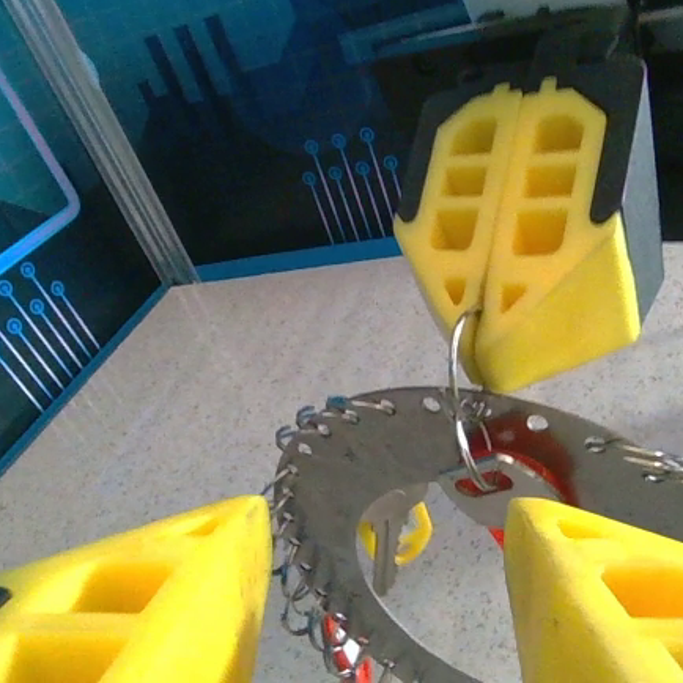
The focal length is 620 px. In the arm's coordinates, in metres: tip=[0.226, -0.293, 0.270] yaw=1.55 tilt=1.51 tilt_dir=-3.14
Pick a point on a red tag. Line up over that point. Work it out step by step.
Red tag: at (527, 455)
Going straight down, the gripper lands: below the image
Gap right in the image ≈ 0.023 m
Gap up in the image ≈ 0.025 m
Image right, in the arm's axes = (cos(yaw), sin(yaw)) = (cos(1.55), sin(1.55)) = (0.021, 1.000)
Image up, in the arm's axes = (-sin(yaw), cos(yaw)) = (-1.000, 0.021)
Move = gap right × image right + gap up × image up = 0.023 × (0.021, 1.000) + 0.025 × (-1.000, 0.021) = (-0.025, 0.024) m
Target = tip + move = (0.226, -0.293) + (-0.025, 0.024) = (0.201, -0.269) m
Distance to move = √((-0.025)² + 0.024²) = 0.035 m
Lined up before the move (within 0.02 m)? 0.035 ≥ 0.02, so no
